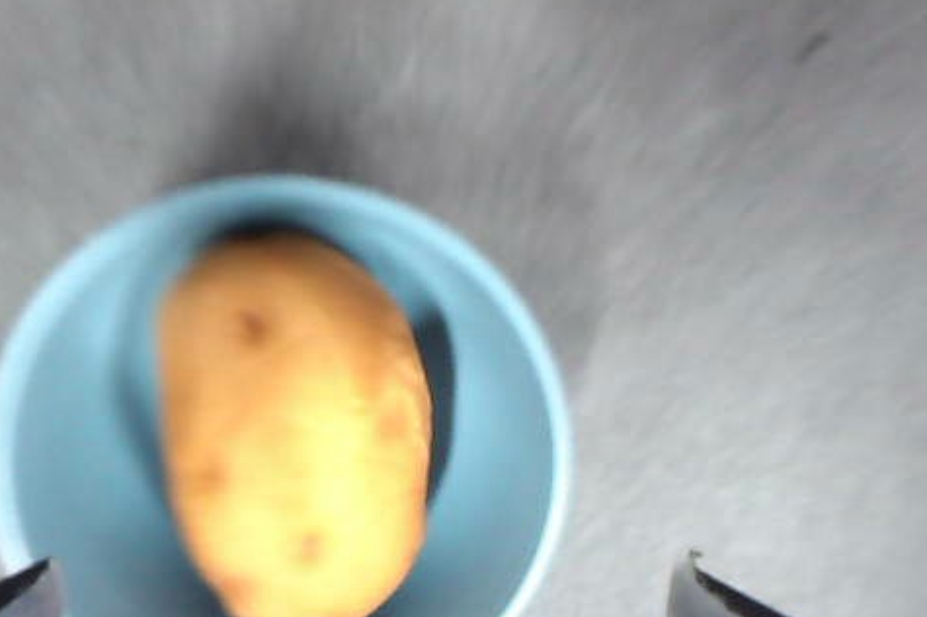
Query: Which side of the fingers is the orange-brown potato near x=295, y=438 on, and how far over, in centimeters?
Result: left 1.7
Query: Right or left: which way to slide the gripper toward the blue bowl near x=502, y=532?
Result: right
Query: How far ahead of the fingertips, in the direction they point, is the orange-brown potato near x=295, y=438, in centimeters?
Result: 5.1
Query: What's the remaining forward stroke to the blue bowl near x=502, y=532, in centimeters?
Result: 6.8
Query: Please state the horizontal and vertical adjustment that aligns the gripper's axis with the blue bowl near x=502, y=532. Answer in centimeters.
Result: right 2.9; down 2.9
